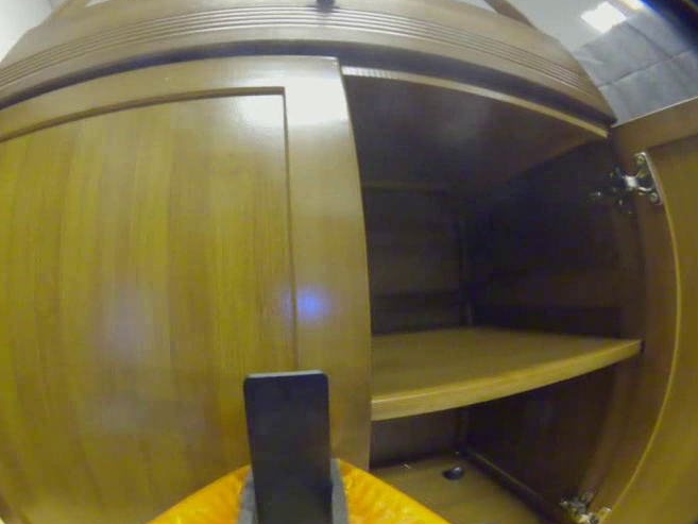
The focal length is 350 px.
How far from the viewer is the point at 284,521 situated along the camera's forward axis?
95 mm

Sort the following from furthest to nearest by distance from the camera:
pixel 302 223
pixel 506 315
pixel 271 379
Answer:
1. pixel 506 315
2. pixel 302 223
3. pixel 271 379

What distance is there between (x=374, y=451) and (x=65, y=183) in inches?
23.65

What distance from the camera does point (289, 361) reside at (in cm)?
14.3

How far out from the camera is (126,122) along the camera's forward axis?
0.449 ft

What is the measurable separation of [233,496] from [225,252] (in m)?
0.118

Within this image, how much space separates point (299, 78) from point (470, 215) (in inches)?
17.72

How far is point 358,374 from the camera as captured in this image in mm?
150

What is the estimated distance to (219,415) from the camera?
13.2 cm

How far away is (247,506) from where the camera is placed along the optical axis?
0.288ft

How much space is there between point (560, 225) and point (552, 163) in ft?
0.275

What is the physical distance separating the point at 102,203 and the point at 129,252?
1.31 inches

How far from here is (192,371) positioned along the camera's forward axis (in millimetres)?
132

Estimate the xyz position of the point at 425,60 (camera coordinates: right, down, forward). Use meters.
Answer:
(0.061, -0.160, 0.195)

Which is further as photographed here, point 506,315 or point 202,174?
point 506,315

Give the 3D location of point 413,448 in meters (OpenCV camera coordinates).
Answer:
(0.135, 0.377, 0.529)

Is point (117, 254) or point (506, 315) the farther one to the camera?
point (506, 315)

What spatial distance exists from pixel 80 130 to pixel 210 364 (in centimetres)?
16.0

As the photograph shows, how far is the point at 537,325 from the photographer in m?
0.383

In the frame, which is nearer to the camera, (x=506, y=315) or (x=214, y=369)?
(x=214, y=369)

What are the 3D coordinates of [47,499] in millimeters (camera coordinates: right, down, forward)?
(-175, 161, 91)

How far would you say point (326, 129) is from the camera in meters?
0.162

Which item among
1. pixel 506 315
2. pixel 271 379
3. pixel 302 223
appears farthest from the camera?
pixel 506 315
